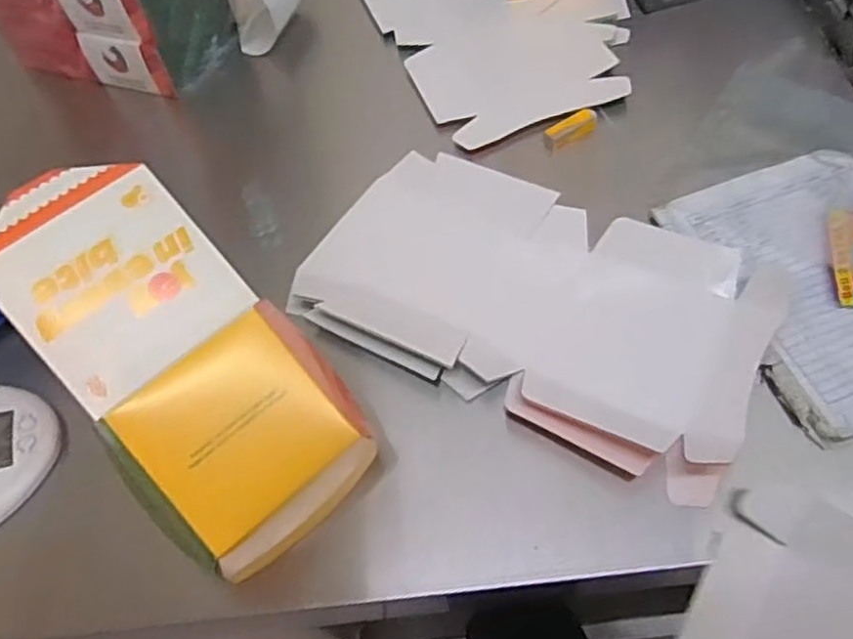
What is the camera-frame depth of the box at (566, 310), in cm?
49.9
